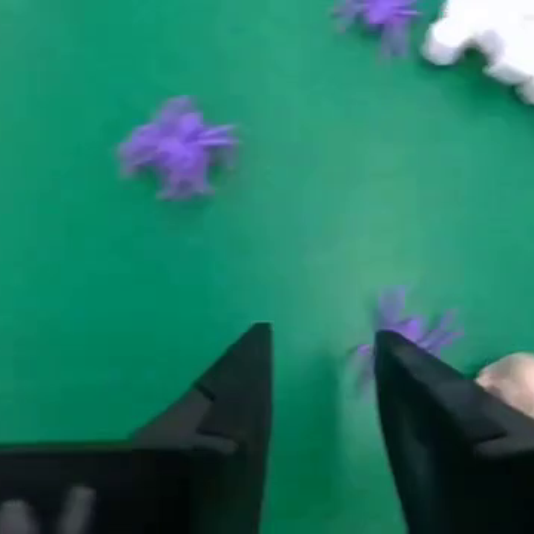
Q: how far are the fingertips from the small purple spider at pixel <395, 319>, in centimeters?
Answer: 3.7 cm
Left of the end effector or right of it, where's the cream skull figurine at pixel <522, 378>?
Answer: right
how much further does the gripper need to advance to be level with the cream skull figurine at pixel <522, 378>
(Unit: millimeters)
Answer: 9 mm
